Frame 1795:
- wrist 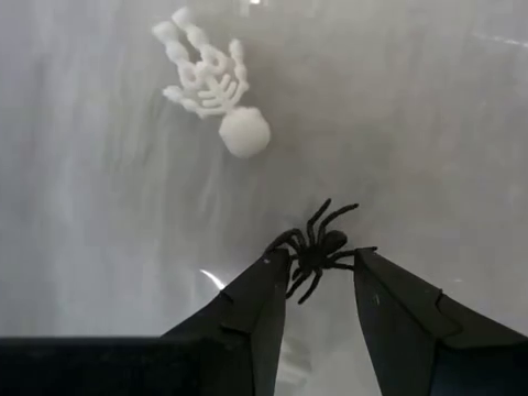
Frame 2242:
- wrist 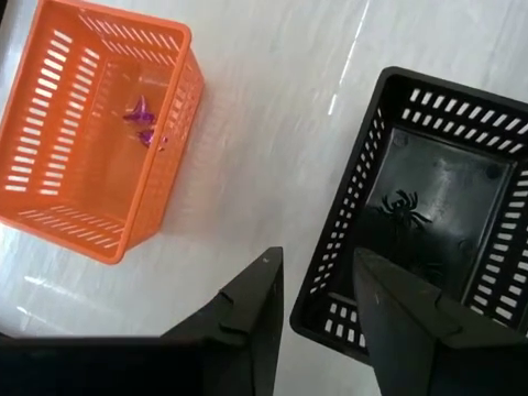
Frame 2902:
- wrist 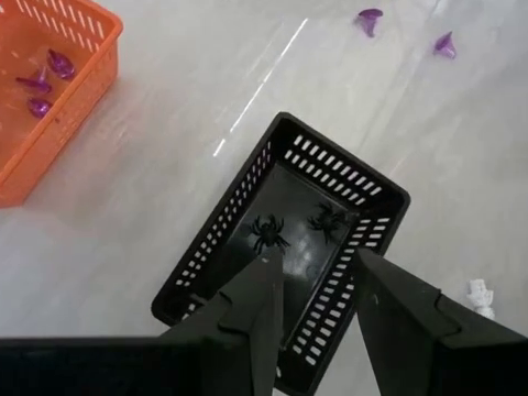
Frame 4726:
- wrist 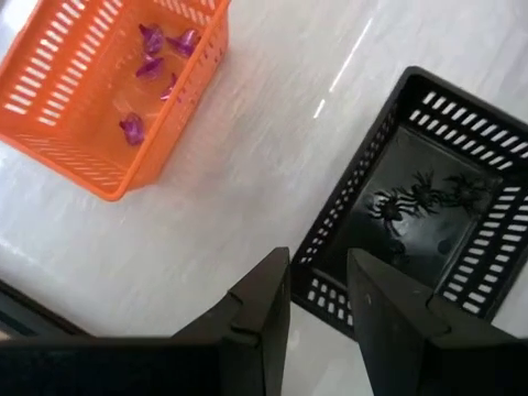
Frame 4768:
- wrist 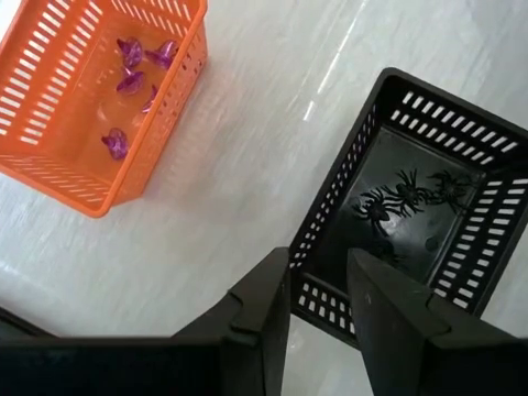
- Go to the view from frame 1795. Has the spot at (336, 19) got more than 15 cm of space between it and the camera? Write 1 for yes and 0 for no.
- 0
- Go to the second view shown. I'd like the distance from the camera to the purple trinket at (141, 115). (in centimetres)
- 27.8 cm
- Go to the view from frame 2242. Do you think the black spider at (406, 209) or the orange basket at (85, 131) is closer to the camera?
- The black spider
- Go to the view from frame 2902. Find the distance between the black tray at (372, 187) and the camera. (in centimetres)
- 25.8 cm
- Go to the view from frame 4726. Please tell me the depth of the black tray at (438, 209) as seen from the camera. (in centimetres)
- 24.3 cm
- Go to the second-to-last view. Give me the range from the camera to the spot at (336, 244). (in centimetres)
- 25.1 cm
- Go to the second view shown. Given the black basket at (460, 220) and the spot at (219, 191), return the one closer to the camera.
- The black basket at (460, 220)
